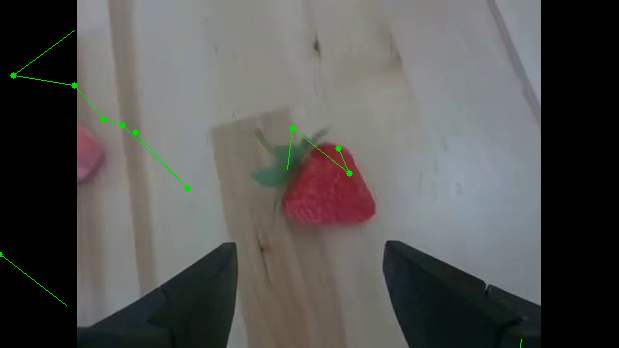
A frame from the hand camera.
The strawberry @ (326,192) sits 22 mm from the gripper's fingertips.
